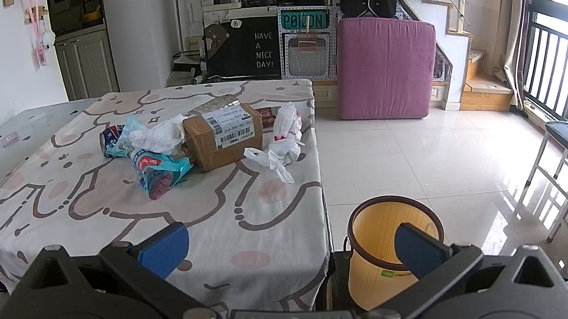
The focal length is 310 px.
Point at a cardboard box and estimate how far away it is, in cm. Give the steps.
Pixel: (219, 136)
Opposite edges: (187, 147), (262, 126)
Size in the image = √((262 - 187)² + (147 - 126)²) = 78 px
True size ≈ 13.5 cm
Depth = focal length · true size / size in the image = 310 · 13.5 / 78 = 53.7 cm
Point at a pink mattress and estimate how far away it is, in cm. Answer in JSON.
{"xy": [386, 57], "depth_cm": 208.1}
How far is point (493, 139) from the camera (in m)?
2.06
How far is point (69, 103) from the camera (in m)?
0.93
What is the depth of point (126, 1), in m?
2.02
